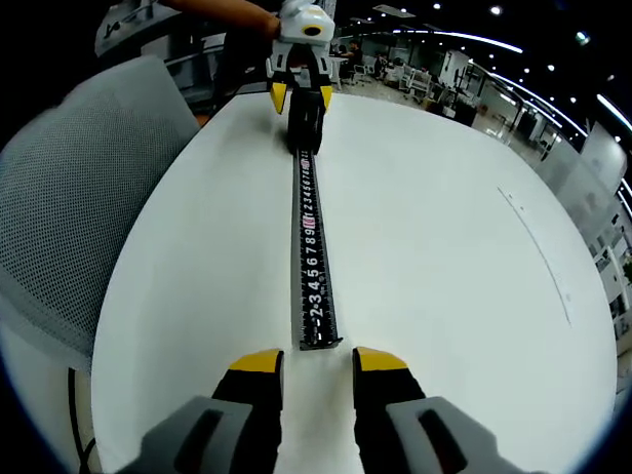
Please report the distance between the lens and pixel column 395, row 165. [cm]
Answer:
~28.7 centimeters
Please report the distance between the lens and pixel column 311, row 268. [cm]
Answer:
~15.4 centimeters
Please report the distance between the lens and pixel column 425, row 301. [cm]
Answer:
~15.7 centimeters
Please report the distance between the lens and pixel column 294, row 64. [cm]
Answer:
~27.2 centimeters
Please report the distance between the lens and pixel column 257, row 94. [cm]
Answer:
~51.3 centimeters
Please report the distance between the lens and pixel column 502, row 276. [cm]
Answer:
~17.8 centimeters
